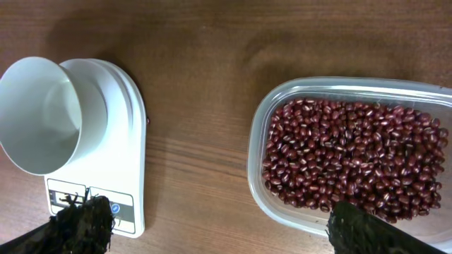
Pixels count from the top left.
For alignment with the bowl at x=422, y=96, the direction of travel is right.
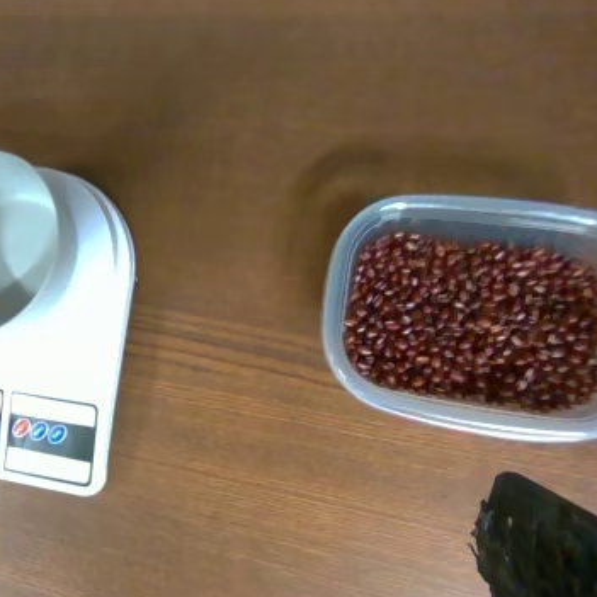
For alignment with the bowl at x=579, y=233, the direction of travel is right.
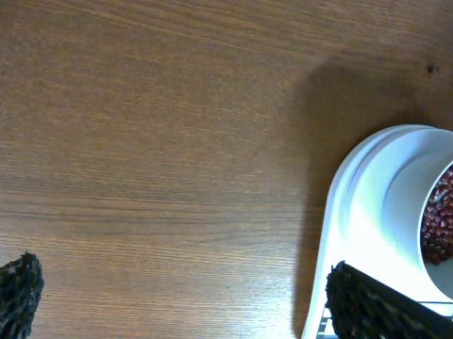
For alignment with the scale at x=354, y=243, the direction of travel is right.
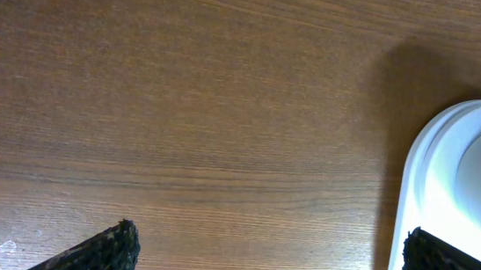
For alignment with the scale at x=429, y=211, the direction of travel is right.
